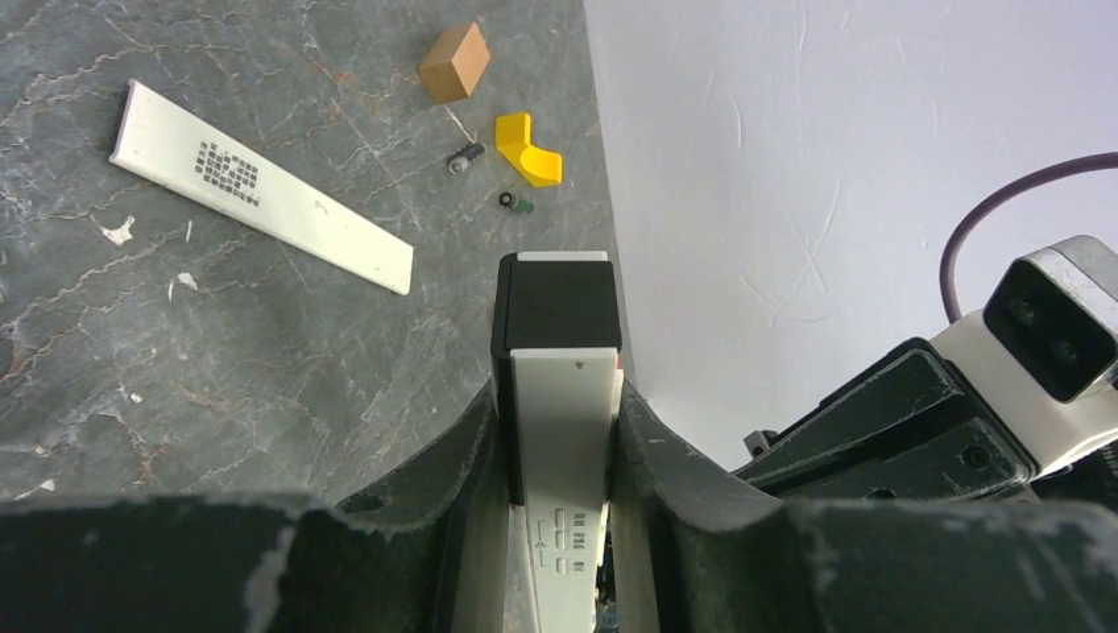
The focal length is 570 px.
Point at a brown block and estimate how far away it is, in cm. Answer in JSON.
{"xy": [455, 62], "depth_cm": 32.9}
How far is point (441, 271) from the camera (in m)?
0.346
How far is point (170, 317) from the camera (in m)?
0.189
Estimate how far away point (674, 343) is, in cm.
80.5
